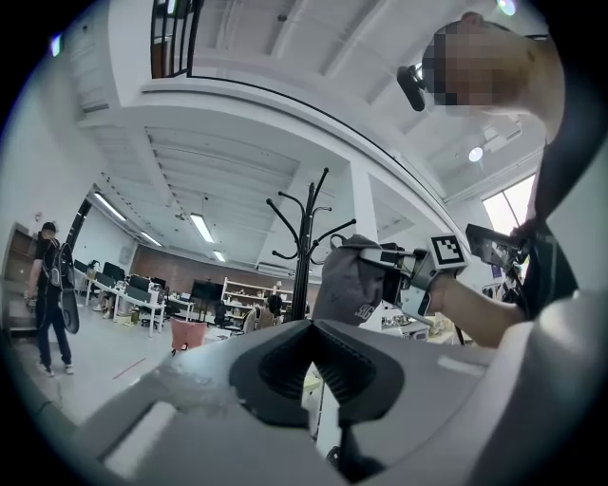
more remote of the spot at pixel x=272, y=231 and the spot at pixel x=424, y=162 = spot at pixel x=424, y=162
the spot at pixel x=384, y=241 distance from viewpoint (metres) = 2.4
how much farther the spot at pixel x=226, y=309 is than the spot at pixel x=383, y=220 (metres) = 1.8
